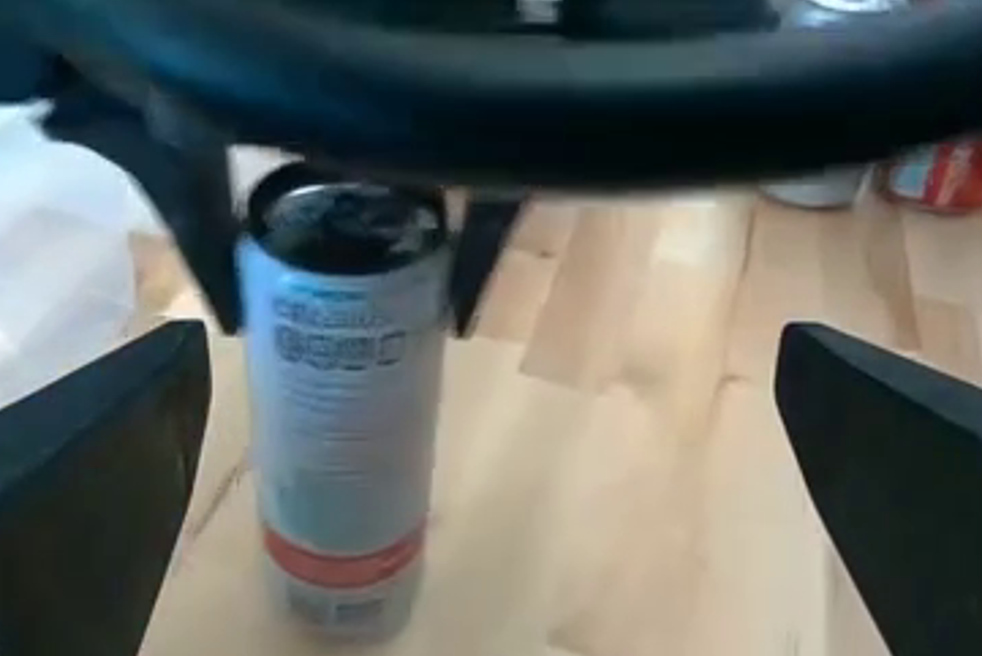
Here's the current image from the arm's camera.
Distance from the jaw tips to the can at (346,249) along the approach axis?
106 millimetres
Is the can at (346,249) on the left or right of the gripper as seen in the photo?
Left
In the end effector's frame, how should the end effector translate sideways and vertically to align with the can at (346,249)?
28 millimetres to the left, then 30 millimetres down
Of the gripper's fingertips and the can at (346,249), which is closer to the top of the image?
The can at (346,249)
